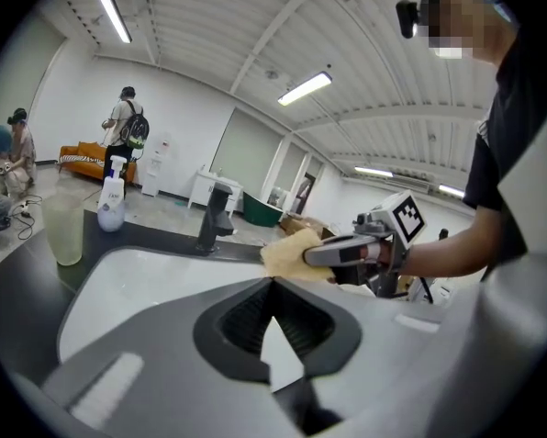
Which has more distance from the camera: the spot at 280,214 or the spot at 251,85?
The spot at 280,214 lies farther out.
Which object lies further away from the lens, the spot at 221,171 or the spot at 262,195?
the spot at 262,195
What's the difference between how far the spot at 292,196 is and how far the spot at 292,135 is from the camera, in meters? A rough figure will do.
Estimated 0.9m.
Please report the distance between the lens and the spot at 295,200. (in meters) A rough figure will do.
Estimated at 4.8m.
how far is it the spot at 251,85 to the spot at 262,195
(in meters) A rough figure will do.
It's about 2.8m.
